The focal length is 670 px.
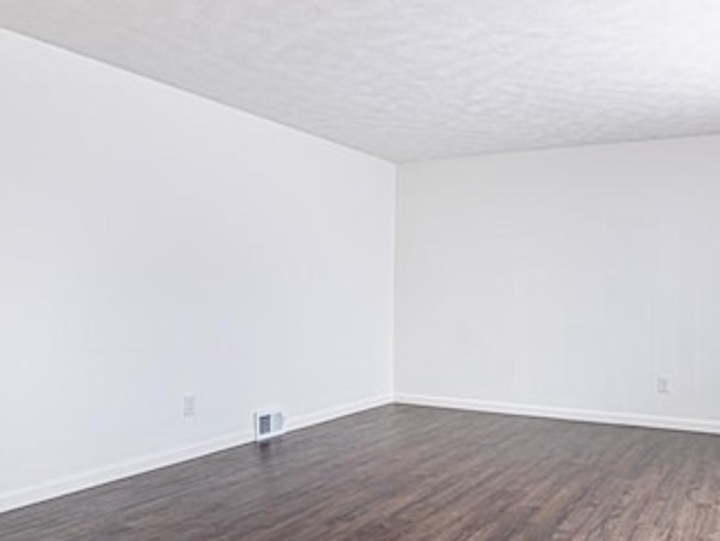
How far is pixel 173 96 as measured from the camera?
4584 mm

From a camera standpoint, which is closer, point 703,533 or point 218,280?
point 703,533

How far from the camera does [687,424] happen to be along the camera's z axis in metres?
5.26

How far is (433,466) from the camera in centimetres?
438

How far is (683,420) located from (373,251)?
323 cm

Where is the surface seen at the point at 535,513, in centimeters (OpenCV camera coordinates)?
(93, 129, 342)

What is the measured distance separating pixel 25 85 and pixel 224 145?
142 cm

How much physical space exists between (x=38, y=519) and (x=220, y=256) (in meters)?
2.02

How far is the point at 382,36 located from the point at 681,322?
11.8 feet

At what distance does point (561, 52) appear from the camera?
3493 millimetres

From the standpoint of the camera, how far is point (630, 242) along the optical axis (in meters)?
5.57

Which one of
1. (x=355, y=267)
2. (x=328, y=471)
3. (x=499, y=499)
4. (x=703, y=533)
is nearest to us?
(x=703, y=533)

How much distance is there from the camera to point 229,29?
137 inches

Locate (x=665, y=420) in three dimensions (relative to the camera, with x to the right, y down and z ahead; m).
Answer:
(2.60, 1.27, 5.36)

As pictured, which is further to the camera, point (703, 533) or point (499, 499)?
point (499, 499)

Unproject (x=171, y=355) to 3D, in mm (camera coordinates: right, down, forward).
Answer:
(-1209, 563, 4561)

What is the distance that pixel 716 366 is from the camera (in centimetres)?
515

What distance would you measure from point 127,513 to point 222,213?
84.1 inches

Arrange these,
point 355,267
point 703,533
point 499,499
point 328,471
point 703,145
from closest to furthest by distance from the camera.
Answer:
point 703,533, point 499,499, point 328,471, point 703,145, point 355,267

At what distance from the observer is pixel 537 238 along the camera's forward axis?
239 inches

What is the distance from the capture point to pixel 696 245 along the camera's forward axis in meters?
5.27

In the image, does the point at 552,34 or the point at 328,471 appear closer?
the point at 552,34

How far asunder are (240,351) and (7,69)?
2325mm
